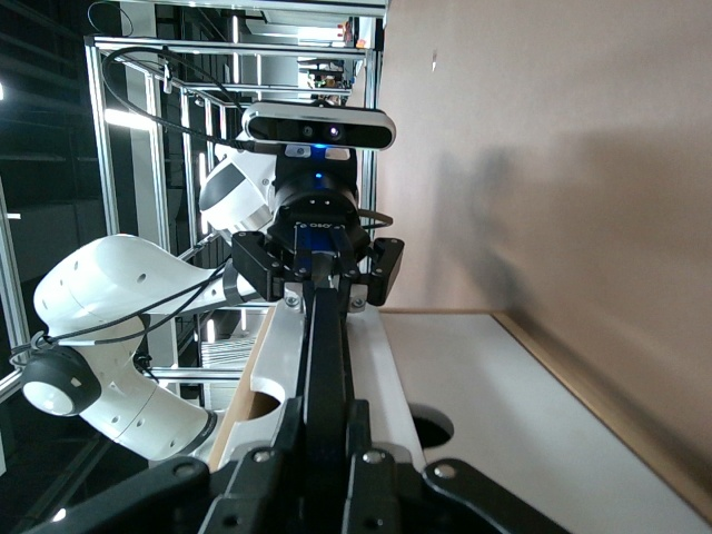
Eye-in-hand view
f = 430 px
Query: Which is closer to the camera if you compare the spot at (543,498) and the spot at (94,300)?
Result: The spot at (543,498) is nearer the lens.
Query: Camera distance of the spot at (368,482)? Give it in m.
Result: About 0.106 m.
Query: Which object has the greater depth, the spot at (415,367) or the spot at (116,389)?
Result: The spot at (116,389), I'd say.
Query: Can you see whether the spot at (526,120) or the spot at (583,422) is farther from the camera?
Result: the spot at (526,120)
